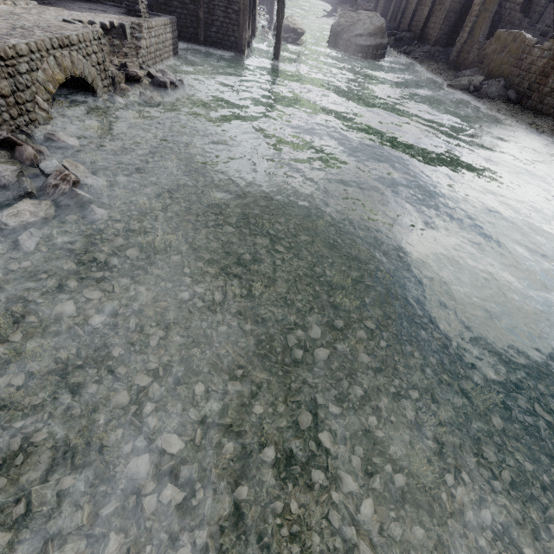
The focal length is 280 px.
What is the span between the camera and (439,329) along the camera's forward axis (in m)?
5.26

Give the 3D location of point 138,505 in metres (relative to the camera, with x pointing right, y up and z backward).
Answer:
(-1.38, -2.27, -2.76)

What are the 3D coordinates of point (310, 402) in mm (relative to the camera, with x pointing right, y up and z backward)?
(461, -1742, -3832)

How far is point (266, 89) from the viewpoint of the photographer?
48.1 ft

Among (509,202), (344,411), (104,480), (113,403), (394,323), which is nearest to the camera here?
(104,480)

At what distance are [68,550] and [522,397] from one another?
20.4 ft

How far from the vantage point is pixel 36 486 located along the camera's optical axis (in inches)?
106

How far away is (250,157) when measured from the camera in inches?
345

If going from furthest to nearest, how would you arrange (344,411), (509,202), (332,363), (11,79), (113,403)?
1. (509,202)
2. (11,79)
3. (332,363)
4. (344,411)
5. (113,403)

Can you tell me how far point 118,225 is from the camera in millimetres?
5297

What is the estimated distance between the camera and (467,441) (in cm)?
389

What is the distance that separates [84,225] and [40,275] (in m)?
1.32

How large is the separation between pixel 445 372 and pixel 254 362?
3.20 metres

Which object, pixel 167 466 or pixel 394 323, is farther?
pixel 394 323

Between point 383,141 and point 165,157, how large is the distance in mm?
9919

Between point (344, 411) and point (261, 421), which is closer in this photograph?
point (261, 421)

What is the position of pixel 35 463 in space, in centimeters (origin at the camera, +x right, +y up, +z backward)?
(-244, -188, -279)

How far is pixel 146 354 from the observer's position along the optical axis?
380 centimetres

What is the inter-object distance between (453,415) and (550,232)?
8.72 metres

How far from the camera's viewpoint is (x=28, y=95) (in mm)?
6324

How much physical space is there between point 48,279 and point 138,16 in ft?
47.1

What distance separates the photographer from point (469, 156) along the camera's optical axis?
1333 centimetres

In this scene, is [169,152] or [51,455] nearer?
[51,455]
